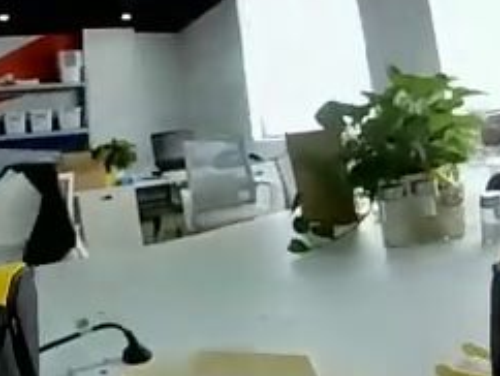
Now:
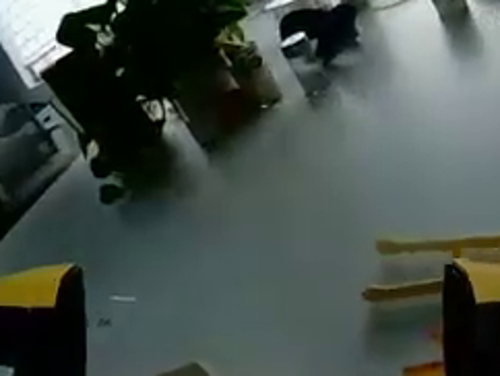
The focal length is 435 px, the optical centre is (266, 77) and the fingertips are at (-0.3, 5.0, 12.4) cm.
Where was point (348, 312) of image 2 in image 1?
[419, 375]
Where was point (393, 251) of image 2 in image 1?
[473, 353]
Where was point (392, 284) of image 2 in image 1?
[460, 369]
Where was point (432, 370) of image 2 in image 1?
out of view
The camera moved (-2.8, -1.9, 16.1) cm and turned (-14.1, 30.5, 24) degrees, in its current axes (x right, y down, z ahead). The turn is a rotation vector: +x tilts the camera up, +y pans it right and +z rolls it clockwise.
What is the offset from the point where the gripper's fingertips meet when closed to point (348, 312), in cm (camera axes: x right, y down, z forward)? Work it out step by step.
In image 1: (419, 375)
Lens distortion: too large to triangulate
Depth by eye ≈ 28.3 cm
Right of the camera ≈ 6.0 cm
Down from the camera ≈ 17.3 cm
Offset = (right, down, depth) - fingertips = (6.0, 17.3, 28.3) - (-0.3, 5.0, 12.4) = (6.3, 12.3, 15.9) cm
Would the fingertips close on that exact spot? no
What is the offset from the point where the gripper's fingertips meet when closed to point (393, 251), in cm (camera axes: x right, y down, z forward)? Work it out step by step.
In image 1: (473, 353)
Lens distortion: too large to triangulate
Depth by eye ≈ 30.5 cm
Right of the camera ≈ 9.7 cm
Down from the camera ≈ 13.3 cm
Offset = (right, down, depth) - fingertips = (9.7, 13.3, 30.5) - (-0.3, 5.0, 12.4) = (10.0, 8.3, 18.1) cm
Would the fingertips close on that exact spot? no
